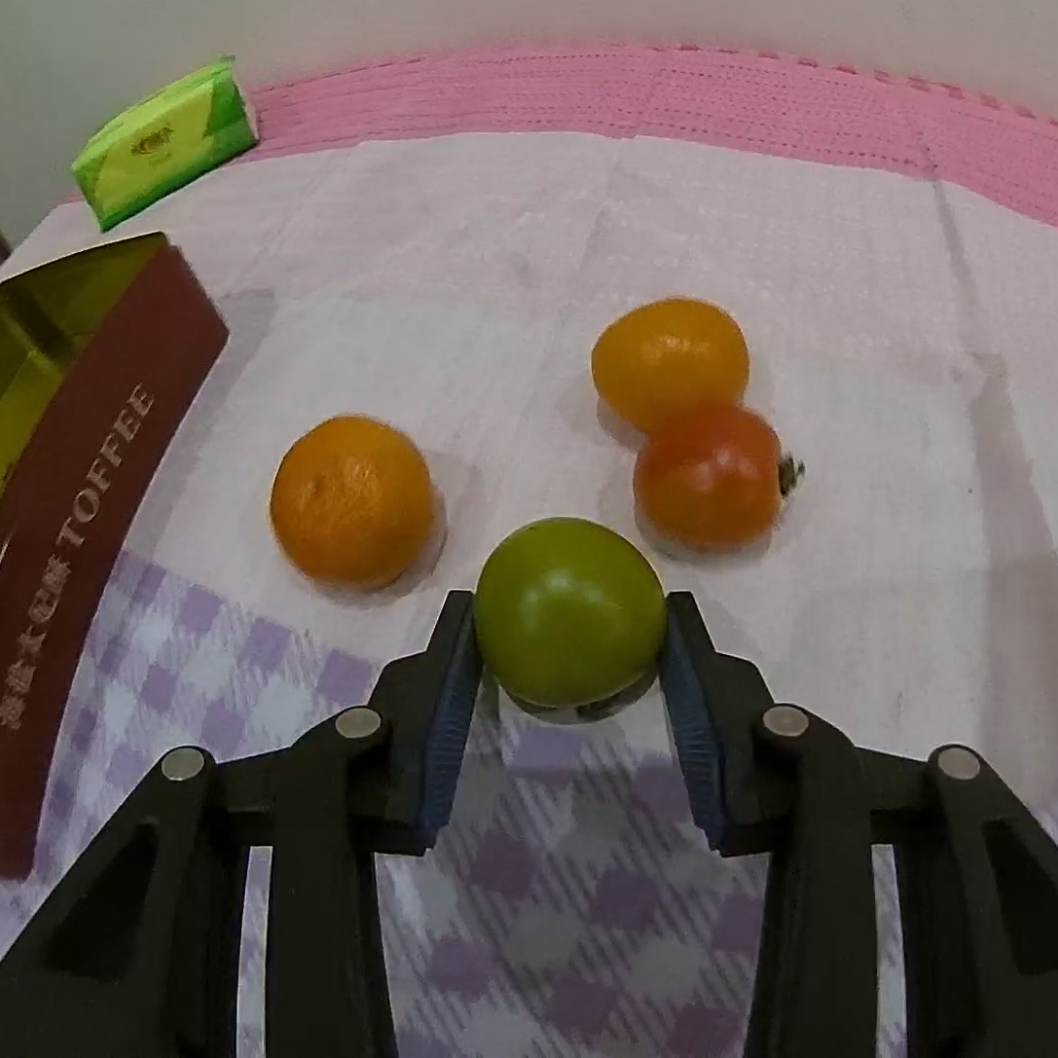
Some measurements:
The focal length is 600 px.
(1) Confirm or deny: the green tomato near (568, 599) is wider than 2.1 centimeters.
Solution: Yes
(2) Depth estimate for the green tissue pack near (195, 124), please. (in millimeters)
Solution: 294
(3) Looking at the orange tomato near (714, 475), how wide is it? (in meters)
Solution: 0.034
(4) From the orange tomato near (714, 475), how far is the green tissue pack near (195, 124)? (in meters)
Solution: 0.393
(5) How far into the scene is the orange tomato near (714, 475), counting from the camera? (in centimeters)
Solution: 12.0
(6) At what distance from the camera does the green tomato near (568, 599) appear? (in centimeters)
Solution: 10.0
